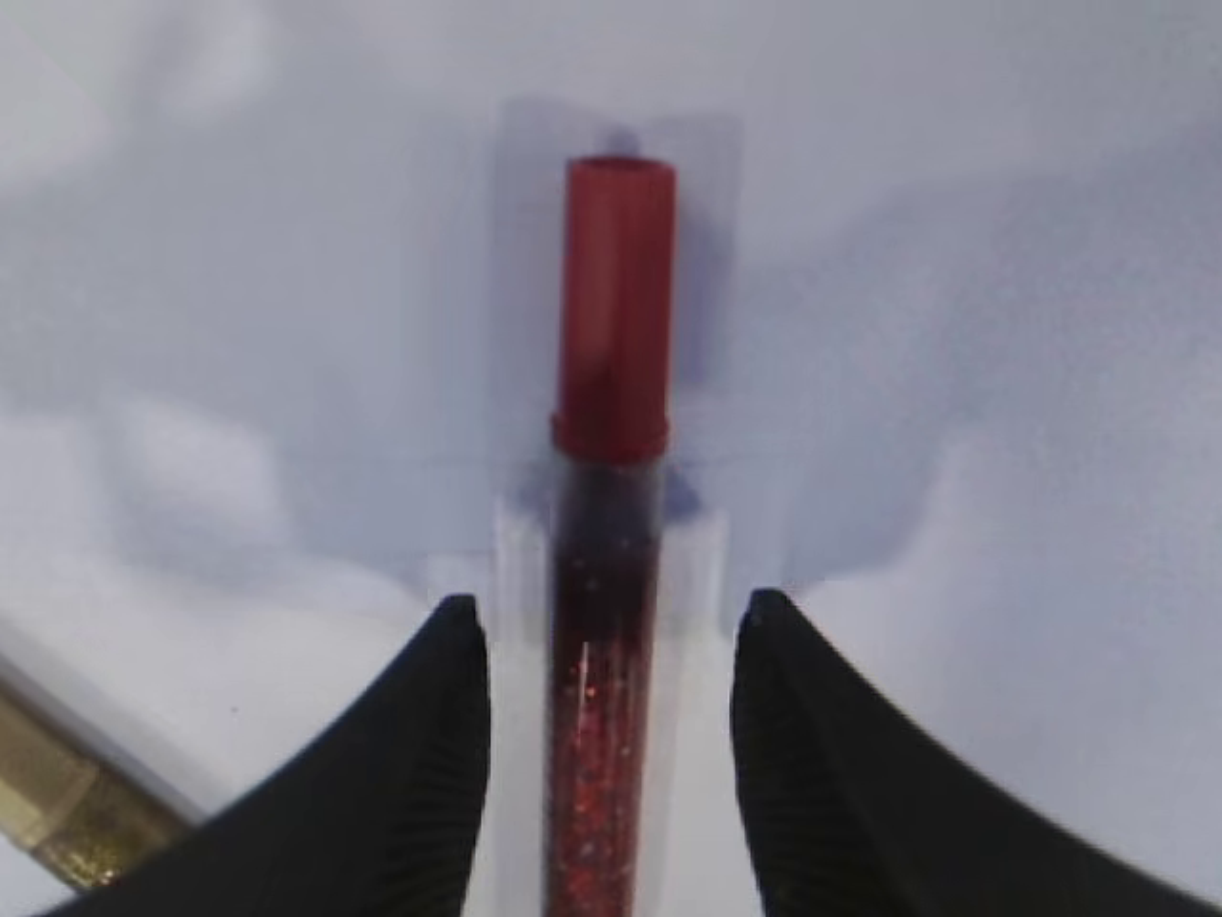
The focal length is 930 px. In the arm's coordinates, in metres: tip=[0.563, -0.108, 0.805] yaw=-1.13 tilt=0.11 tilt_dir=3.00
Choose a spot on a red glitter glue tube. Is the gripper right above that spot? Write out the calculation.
Red glitter glue tube: at (608, 425)
Where the gripper would land: (606, 618)
Error right in the picture ≈ 0.000 m
Error up in the picture ≈ 0.030 m
Picture right, in the arm's axes = (cos(yaw), sin(yaw)) = (cos(-1.13), sin(-1.13)) = (0.427, -0.904)
Picture up, in the arm's axes = (-sin(yaw), cos(yaw)) = (0.904, 0.427)
Move = error right × picture right + error up × picture up = 0.000 × (0.427, -0.904) + 0.030 × (0.904, 0.427) = (0.027, 0.013) m
Target = tip + move = (0.563, -0.108) + (0.027, 0.013) = (0.590, -0.095) m
Distance to move = √(0.027² + 0.013²) = 0.030 m
Lined up (within 0.02 m)? 0.030 ≥ 0.02, so no
